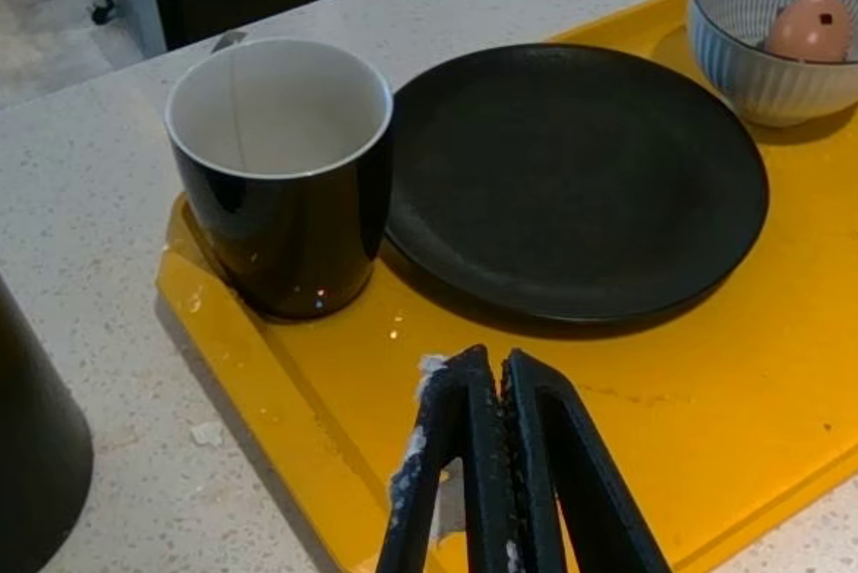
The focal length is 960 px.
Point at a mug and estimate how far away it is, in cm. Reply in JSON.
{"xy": [280, 109], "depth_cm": 41.9}
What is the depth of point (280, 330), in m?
0.438
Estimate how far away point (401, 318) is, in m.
0.445
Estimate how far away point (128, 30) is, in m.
2.009
